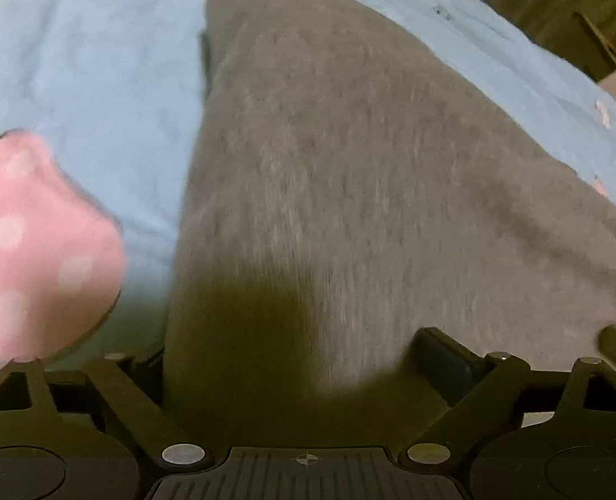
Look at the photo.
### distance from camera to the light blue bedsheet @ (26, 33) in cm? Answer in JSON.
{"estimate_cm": 15.7}

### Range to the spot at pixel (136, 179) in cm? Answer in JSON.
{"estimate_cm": 16.2}

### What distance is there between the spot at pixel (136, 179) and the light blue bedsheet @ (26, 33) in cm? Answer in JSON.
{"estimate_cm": 11.1}

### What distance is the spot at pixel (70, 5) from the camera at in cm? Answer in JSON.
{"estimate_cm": 17.4}

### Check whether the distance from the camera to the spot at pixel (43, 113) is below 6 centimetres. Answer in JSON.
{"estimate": false}

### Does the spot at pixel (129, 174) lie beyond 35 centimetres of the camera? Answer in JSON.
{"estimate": false}

